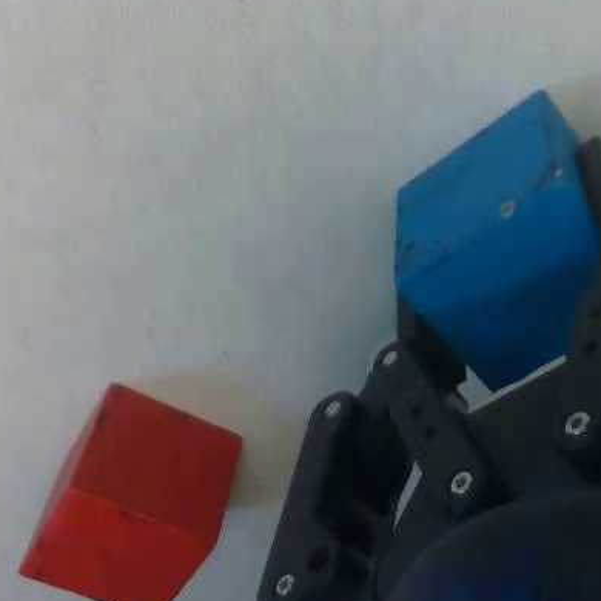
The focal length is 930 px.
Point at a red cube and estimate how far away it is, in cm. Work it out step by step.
Position in the image: (133, 517)
Opposite edges: (98, 600), (178, 411)
Size in the image = √((178 − 98)² + (600 − 411)²) = 205 px
Actual size ≈ 6.7 cm
Distance from the camera = focal length × actual size / size in the image = 930 × 6.7 / 205 = 30.4 cm
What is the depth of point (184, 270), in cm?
28.8
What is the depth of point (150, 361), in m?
0.311
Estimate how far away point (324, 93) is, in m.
0.250
